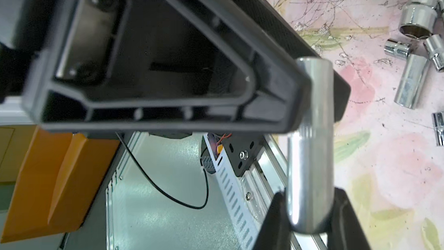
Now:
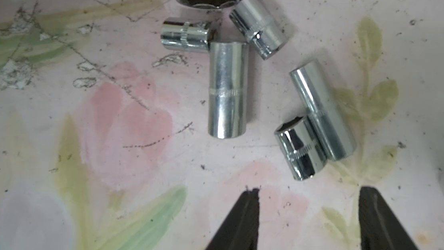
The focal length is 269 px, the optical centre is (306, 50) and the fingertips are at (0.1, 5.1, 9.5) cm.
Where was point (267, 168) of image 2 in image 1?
[421, 140]
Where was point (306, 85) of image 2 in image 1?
out of view
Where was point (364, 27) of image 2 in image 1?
out of view
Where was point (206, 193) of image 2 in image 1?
[380, 141]
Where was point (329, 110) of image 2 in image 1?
out of view
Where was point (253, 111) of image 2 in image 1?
[421, 102]
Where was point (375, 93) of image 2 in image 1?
out of view
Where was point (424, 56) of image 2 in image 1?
out of view
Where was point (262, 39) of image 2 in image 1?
[438, 58]
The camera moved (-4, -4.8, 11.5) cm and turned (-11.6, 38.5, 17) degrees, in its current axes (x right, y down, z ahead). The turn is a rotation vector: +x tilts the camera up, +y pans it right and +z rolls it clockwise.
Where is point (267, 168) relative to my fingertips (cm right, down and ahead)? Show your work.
In image 1: (421, 140)
Lens distortion: small
Without the rotation = (421, 140) rotated by (11.6, -38.5, -17) degrees = (245, 70)
Parallax in y = 70 - 168 = -98 px
Pixels from centre = 70 - 50 = 20 px
Depth = (focal length * move down - pixels from centre * move ahead) / parallax = (269 * (-4.8) - 20 * 11.5) / (-98) = (-1291.2 - 230) / (-98) = -1521.2 / (-98) = 15.5 cm
Right of the camera ~ -2.3 cm
Down from the camera ~ 6.4 cm
Offset = (right, down, depth) - fingertips = (-2.3, 6.4, 15.5) - (0.1, 5.1, 9.5) = (-2.4, 1.3, 6.0) cm
Between the fingers? no
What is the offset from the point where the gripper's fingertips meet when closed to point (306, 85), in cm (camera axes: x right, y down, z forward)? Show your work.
In image 1: out of view, so can't triangulate
Estimated depth ~ 13.4 cm
Right of the camera = (x - centre x) * depth / focal length = (306 - 306) * 13.4 / 269 = 0.0 cm
Down from the camera = (y - centre y) * depth / focal length = (85 - 50) * 13.4 / 269 = 1.7 cm
Offset = (right, down, depth) - fingertips = (0.0, 1.7, 13.4) - (0.1, 5.1, 9.5) = (-0.1, -3.4, 3.9) cm
Between the fingers? no
